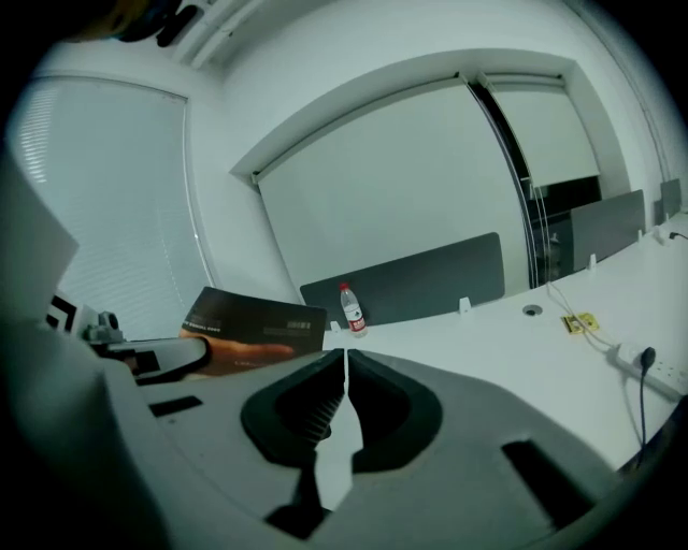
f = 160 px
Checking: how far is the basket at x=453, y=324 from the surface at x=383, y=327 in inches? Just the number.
not in frame
